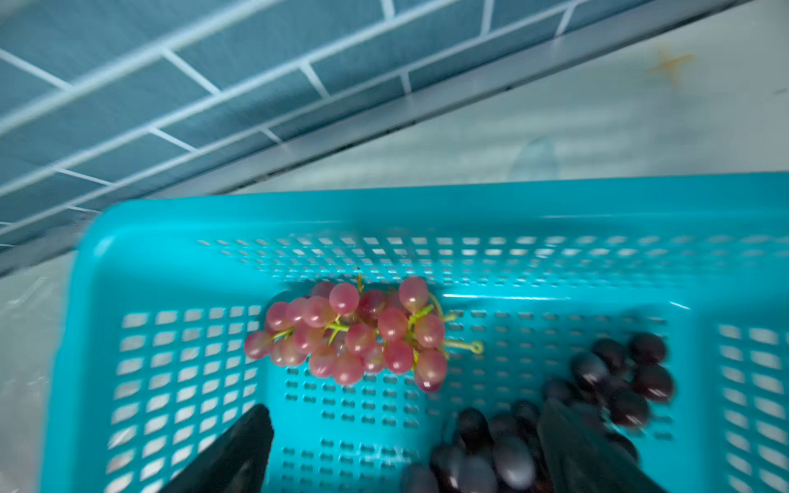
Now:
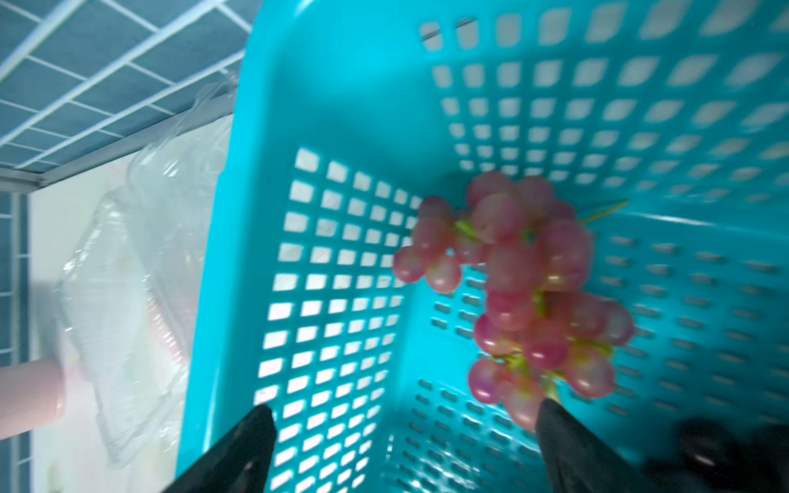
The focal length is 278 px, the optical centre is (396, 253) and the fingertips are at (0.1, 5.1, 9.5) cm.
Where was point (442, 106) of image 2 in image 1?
[241, 262]
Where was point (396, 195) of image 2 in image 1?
[231, 312]
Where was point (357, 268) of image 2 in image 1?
[201, 378]
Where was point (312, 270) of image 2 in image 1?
[153, 395]
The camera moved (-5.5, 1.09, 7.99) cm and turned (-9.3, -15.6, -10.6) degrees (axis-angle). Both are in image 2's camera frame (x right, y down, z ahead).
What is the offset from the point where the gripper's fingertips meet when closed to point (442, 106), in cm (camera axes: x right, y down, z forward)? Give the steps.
Match in image 1: (241, 262)
Lens distortion: small
With the camera's turn undone = (241, 262) rotated by (9.3, 15.6, 10.6) degrees = (332, 198)
Disparity in x = 332 − 442 = -110 px
Pixels from centre = 332 − 396 = -64 px
Depth = (focal length × move right − pixels from centre × move ahead) ÷ disparity = (278 × (-5.5) − (-64) × 7.99) ÷ (-110) = (-1529 − (-511.36)) ÷ (-110) = -1017.64 ÷ (-110) = 9.3 cm
Right of the camera ≈ 1.6 cm
Down from the camera ≈ -4.6 cm
From the fingertips = (right, down, depth) − fingertips = (1.6, -4.6, 9.3) − (0.1, 5.1, 9.5) = (1.5, -9.7, -0.2) cm
Between the fingers? no
